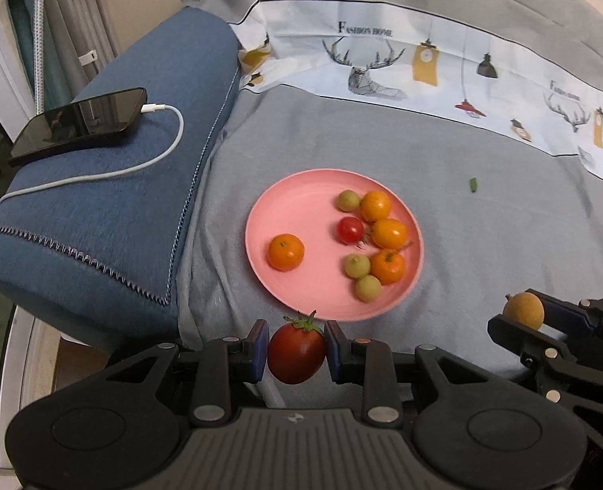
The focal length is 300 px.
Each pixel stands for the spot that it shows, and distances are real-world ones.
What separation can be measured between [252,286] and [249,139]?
23.0 centimetres

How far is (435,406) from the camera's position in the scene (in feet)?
0.193

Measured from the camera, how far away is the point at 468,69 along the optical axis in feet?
1.768

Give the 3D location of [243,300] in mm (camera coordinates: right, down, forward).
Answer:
(-57, 55, 288)

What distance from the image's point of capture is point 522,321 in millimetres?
129

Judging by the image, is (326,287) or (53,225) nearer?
(53,225)

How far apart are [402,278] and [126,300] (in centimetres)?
26.8

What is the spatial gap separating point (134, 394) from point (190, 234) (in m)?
0.270

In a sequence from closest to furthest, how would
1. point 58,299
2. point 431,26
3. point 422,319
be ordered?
point 58,299 < point 422,319 < point 431,26

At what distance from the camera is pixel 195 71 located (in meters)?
0.342

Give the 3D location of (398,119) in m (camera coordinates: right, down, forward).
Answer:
(0.175, -0.230, 0.487)

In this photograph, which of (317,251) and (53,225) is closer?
(53,225)

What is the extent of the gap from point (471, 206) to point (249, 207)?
12.39 inches

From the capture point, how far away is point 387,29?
0.506 metres

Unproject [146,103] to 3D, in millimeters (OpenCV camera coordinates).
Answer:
(-150, -139, 237)

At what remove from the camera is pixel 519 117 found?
20.72 inches

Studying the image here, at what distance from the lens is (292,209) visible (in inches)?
14.04

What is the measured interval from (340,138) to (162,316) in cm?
36.3

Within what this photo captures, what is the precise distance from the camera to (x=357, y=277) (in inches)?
12.06

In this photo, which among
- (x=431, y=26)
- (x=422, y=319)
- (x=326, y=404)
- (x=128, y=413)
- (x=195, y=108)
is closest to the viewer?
(x=128, y=413)

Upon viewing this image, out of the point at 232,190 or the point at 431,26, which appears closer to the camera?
the point at 232,190

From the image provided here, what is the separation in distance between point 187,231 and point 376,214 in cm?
21.8

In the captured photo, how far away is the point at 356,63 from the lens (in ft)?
1.844
